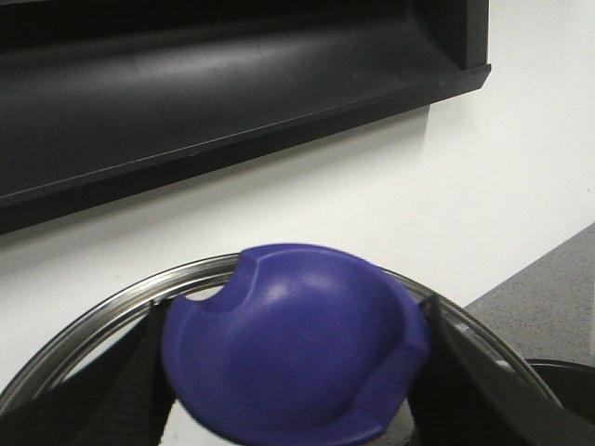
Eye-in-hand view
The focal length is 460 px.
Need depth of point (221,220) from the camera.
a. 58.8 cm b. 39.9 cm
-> b. 39.9 cm
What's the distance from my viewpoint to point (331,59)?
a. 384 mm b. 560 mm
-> a. 384 mm
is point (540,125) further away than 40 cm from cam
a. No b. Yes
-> b. Yes
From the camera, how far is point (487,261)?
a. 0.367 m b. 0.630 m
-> b. 0.630 m
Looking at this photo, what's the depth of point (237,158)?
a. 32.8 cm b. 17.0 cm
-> a. 32.8 cm
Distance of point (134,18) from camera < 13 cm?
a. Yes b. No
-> b. No
